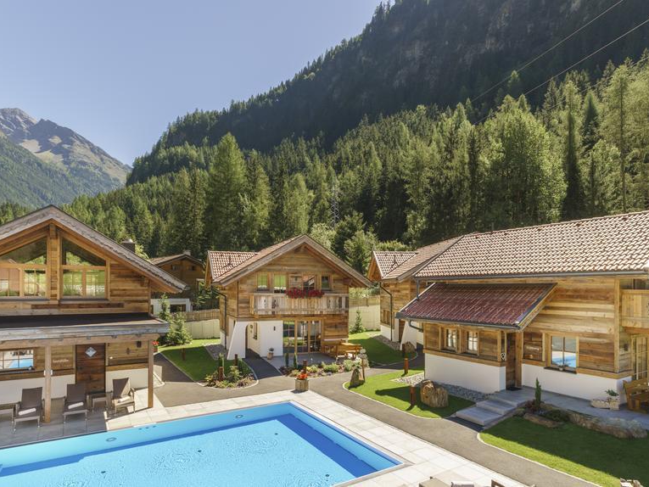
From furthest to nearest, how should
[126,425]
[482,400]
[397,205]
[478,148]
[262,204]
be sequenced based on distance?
[397,205] → [262,204] → [478,148] → [482,400] → [126,425]

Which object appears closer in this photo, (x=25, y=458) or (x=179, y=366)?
(x=25, y=458)

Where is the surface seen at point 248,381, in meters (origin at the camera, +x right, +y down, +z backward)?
(-3.67, 6.59, -19.46)

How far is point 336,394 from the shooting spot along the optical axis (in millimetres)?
17881

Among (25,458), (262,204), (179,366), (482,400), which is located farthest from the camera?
(262,204)

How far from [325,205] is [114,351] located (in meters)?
51.0

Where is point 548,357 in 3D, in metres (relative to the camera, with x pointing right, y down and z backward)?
(8.72, 4.46, -16.39)

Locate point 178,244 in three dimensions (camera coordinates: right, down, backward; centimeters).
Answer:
(-1986, 16, -5485)

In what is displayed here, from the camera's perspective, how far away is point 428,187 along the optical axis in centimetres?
4680

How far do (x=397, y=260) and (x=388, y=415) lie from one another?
1804 centimetres

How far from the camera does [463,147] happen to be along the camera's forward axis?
146ft

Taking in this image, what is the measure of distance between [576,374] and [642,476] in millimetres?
5556

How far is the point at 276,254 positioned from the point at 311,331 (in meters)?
6.01

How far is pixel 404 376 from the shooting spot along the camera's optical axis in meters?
20.8

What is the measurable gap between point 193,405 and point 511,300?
13.3 metres

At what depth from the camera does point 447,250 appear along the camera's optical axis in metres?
22.9

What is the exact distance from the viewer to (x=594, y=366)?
1513 cm

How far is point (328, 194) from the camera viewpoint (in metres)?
67.3

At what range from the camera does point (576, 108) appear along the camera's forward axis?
5462 cm

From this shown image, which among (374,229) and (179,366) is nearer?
(179,366)

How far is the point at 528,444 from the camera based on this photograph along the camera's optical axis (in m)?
12.3

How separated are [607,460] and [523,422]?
113 inches

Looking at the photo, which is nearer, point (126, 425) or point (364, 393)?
point (126, 425)
